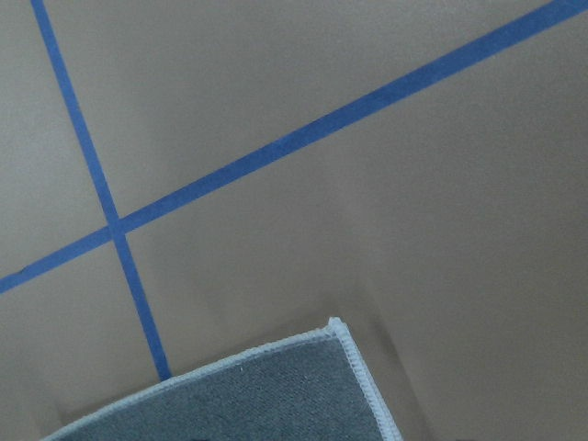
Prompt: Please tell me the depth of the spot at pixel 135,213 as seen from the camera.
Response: Its depth is about 0.27 meters.

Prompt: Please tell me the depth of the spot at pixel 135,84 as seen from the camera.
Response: Its depth is about 0.26 meters.

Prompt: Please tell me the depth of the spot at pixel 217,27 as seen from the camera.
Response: Its depth is about 0.24 meters.

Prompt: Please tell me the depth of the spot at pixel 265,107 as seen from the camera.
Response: Its depth is about 0.23 meters.

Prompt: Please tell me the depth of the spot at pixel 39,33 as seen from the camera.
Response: Its depth is about 0.29 meters.

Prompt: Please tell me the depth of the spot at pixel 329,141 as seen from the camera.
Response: Its depth is about 0.22 meters.

